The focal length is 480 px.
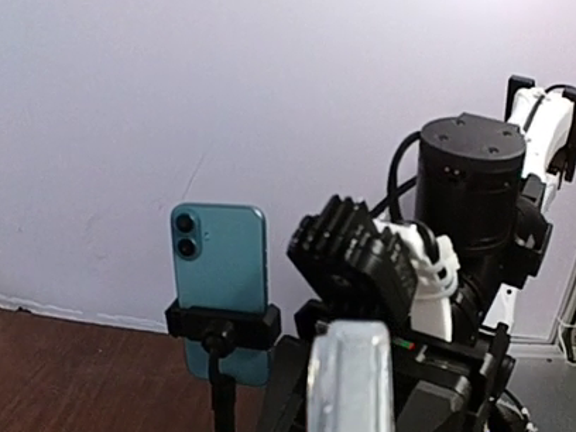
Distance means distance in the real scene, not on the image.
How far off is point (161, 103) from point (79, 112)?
0.13m

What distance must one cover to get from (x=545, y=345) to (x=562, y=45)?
0.47 metres

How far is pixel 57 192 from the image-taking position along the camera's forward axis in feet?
2.27

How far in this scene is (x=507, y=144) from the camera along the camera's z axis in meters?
0.22

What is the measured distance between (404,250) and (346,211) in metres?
0.03

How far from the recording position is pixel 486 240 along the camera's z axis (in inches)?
8.90

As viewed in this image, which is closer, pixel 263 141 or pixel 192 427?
pixel 192 427

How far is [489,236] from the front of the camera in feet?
0.74

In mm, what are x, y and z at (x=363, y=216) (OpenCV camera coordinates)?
(25, 0, 154)

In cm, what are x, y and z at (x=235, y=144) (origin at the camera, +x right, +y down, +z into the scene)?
(-7.4, -9.9, 65.2)

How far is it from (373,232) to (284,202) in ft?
1.70

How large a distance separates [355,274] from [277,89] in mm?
513

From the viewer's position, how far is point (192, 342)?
0.36 meters

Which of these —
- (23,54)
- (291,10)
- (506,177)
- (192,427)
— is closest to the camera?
(506,177)

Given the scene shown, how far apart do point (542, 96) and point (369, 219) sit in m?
0.37

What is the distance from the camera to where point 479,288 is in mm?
243

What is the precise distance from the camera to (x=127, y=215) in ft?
2.28

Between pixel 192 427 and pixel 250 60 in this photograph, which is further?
pixel 250 60

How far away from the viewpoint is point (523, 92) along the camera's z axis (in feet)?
1.42

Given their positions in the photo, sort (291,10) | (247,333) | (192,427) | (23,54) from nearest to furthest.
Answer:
(247,333) < (192,427) < (291,10) < (23,54)

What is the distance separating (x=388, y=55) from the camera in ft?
1.97

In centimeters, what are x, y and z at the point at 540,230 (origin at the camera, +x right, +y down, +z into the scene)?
(16.7, 0.8, 28.5)
